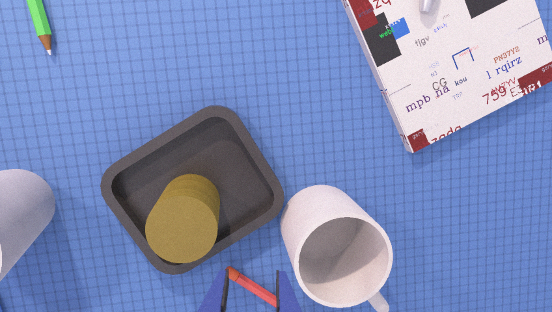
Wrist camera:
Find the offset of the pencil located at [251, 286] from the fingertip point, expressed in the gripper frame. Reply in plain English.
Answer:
Seen from the gripper's frame, the fingertips reach the pencil located at [251, 286] by moving 0.4 in left, 5.6 in down and 5.7 in forward.
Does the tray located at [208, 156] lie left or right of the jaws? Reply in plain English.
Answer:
In this image, the tray sits on the gripper's left.
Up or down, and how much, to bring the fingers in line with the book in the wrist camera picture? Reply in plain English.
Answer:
In the gripper's frame, the book sits relative to its pointing line, up or down, at 1.5 in up.
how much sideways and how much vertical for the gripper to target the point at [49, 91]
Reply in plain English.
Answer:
The end effector points straight at the point at [49, 91] after shifting 6.4 in left and 0.8 in up.
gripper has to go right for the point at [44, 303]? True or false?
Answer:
False.
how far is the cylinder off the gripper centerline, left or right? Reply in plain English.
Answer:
Seen from the wrist camera, the cylinder is offset from the fingertips by 2.0 in left.
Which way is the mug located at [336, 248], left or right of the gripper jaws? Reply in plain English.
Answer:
Compared with the jaws, the mug located at [336, 248] is off to the right.
